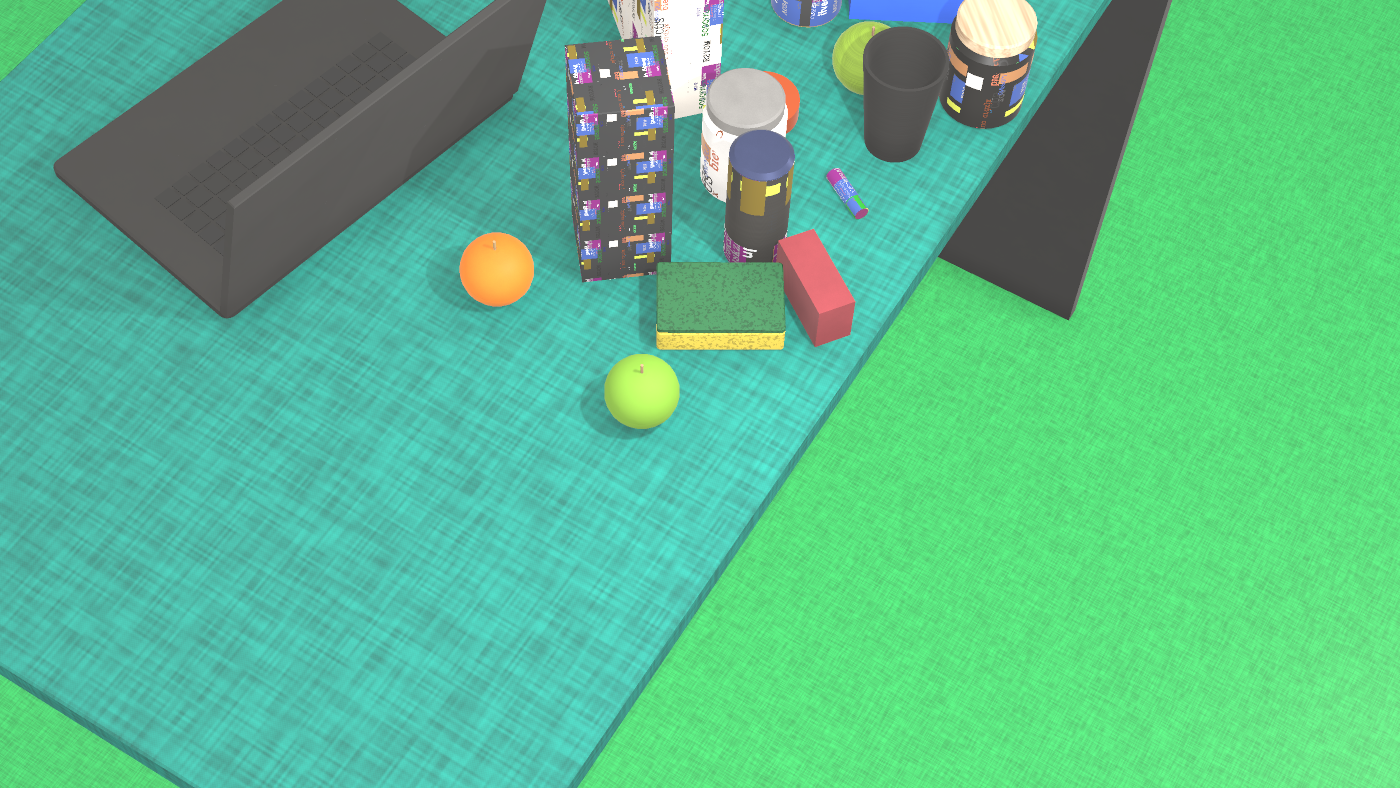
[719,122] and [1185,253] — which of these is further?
[1185,253]

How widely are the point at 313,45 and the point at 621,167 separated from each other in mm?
400

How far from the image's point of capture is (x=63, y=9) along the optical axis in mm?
2975

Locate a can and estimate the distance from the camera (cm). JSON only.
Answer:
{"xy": [757, 196], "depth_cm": 166.3}

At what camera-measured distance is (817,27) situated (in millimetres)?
1910

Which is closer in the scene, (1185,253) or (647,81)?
(647,81)

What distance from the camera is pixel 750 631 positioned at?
246.9 centimetres

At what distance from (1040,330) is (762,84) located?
3.536ft

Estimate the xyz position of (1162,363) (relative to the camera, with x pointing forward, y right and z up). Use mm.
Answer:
(2694, 604, 40)

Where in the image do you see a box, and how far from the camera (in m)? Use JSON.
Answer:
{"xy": [620, 156], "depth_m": 1.613}

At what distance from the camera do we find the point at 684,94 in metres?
1.821

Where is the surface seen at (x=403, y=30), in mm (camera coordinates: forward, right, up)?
(1879, -270, 331)

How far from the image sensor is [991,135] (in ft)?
6.056

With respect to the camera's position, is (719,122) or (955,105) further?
(955,105)

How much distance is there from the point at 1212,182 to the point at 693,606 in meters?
1.522

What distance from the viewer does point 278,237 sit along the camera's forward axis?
5.410 feet

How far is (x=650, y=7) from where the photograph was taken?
173.3cm

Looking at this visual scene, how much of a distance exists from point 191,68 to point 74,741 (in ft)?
2.972

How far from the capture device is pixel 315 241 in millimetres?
1732
